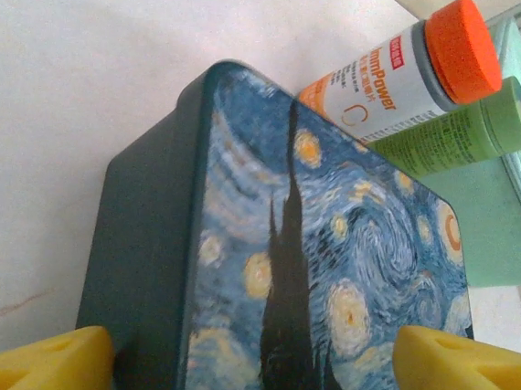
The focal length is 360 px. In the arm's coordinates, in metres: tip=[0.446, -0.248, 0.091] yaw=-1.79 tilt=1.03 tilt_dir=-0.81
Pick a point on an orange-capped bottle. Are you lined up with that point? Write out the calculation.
Orange-capped bottle: pixel (438, 67)
Going straight down, the gripper lands at: (253, 343)
Error right in the picture: about 0.101 m
Error up in the picture: about 0.127 m
Picture right, in the arm's axes = (cos(yaw), sin(yaw)) = (cos(-1.79), sin(-1.79)) = (-0.217, -0.976)
Picture up, in the arm's axes = (-sin(yaw), cos(yaw)) = (0.976, -0.217)
Move = error right * picture right + error up * picture up = 0.101 * (-0.217, -0.976) + 0.127 * (0.976, -0.217) = (0.102, -0.126) m
New position = tip + move = (0.446, -0.248) + (0.102, -0.126) = (0.548, -0.374) m
Distance to move = sqrt(0.102^2 + (-0.126)^2) = 0.162 m
Lined up (within 0.02 m)? 0.162 >= 0.02, so no
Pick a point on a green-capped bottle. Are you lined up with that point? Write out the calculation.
Green-capped bottle: pixel (494, 126)
Going straight down, the gripper lands at: (253, 343)
Error right in the picture: about 0.185 m
Error up in the picture: about 0.127 m
Picture right, in the arm's axes = (cos(yaw), sin(yaw)) = (cos(-1.79), sin(-1.79)) = (-0.217, -0.976)
Picture up, in the arm's axes = (-sin(yaw), cos(yaw)) = (0.976, -0.217)
Move = error right * picture right + error up * picture up = 0.185 * (-0.217, -0.976) + 0.127 * (0.976, -0.217) = (0.084, -0.208) m
New position = tip + move = (0.446, -0.248) + (0.084, -0.208) = (0.530, -0.456) m
Distance to move = sqrt(0.084^2 + (-0.208)^2) = 0.224 m
Lined up (within 0.02 m)? 0.224 >= 0.02, so no
